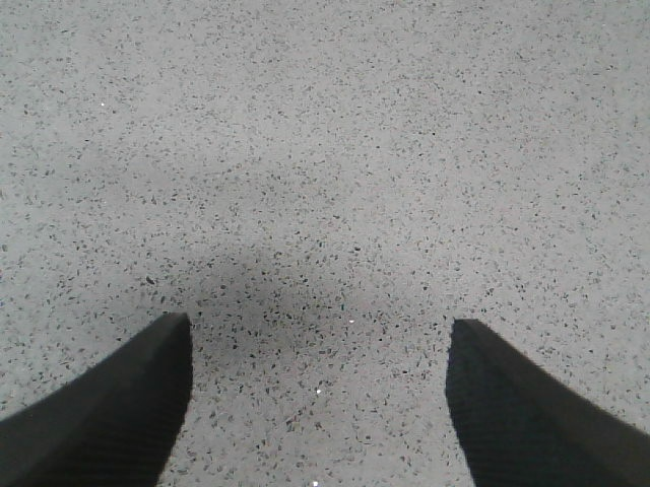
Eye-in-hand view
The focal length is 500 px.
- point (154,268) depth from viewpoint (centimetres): 27.9
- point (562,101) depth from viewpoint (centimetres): 35.6
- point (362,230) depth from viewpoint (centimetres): 30.0
